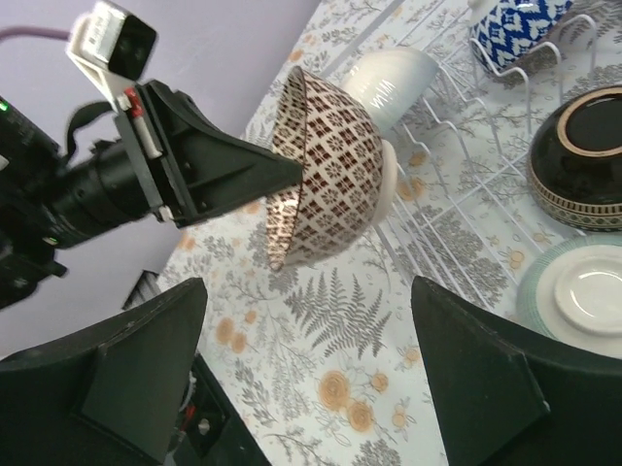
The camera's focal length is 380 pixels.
Give the depth of the point at (x=550, y=317) relative to the camera.
roughly 244 millimeters

Give the depth of the point at (x=360, y=289) relative to the camera.
roughly 433 millimeters

distance the point at (x=528, y=222) and the point at (x=599, y=76)
roughly 153 millimeters

Which of the point at (x=599, y=76) or the point at (x=161, y=398) is the shorter distance from the camera?
the point at (x=161, y=398)

Could you work out the distance between the point at (x=550, y=317) and the point at (x=161, y=398)?
roughly 240 millimeters

Tell me the distance from the viewpoint to the point at (x=528, y=222).
roughly 342 millimeters

